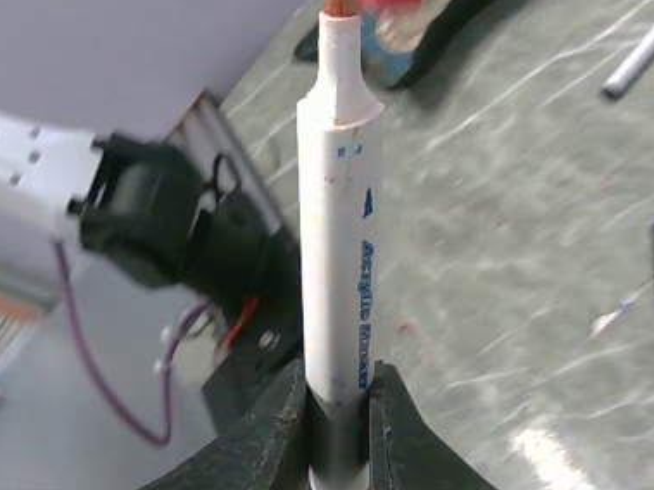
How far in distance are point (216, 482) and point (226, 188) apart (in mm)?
567

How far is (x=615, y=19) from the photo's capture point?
0.413 m

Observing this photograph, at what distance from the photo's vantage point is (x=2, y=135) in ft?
1.418

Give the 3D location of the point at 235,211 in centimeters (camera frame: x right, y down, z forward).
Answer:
(-7.4, -2.7, 56.0)

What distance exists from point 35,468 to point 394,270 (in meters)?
0.446

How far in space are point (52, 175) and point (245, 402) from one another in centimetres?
19.8

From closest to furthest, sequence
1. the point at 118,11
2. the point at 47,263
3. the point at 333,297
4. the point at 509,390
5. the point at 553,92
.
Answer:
1. the point at 333,297
2. the point at 509,390
3. the point at 553,92
4. the point at 118,11
5. the point at 47,263

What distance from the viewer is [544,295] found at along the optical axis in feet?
1.182

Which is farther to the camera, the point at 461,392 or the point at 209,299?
the point at 209,299

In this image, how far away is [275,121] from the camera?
0.645m

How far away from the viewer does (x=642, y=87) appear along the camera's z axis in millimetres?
378

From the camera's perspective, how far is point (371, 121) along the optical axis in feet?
0.320

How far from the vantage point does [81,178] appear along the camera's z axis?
43.9 cm

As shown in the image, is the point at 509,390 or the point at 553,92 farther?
the point at 553,92

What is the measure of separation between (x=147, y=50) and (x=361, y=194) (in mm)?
673

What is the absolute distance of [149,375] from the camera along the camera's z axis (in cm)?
59.5

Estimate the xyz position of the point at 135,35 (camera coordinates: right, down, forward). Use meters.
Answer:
(-0.192, -0.210, 0.707)

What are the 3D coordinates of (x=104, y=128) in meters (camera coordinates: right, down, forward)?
(-0.239, -0.125, 0.755)

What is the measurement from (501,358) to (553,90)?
175 mm

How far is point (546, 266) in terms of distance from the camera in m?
0.368

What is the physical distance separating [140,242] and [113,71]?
0.343 metres

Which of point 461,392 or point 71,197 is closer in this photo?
point 461,392

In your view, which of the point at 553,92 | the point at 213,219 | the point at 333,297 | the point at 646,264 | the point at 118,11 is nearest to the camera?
the point at 333,297
